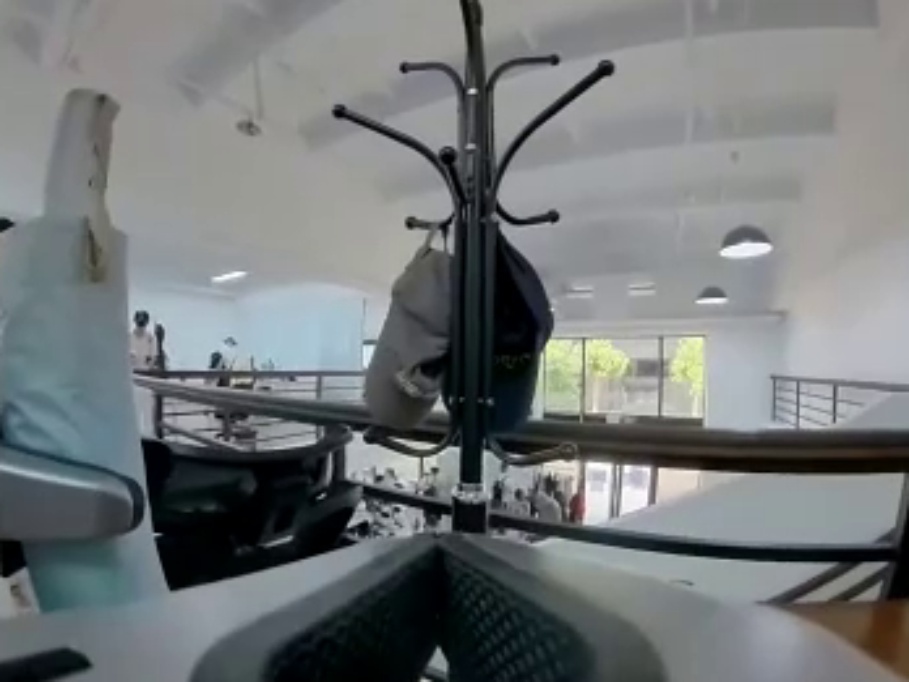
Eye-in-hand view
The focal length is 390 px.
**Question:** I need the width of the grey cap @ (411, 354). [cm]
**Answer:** 9.5 cm.

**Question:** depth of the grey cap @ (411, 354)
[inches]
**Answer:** 20.2 in.

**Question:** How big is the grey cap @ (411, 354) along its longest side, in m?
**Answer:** 0.273 m.

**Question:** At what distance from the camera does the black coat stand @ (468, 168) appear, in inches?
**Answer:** 20.0 in.

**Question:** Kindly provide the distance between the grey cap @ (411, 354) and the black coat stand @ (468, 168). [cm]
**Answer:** 26.4 cm.

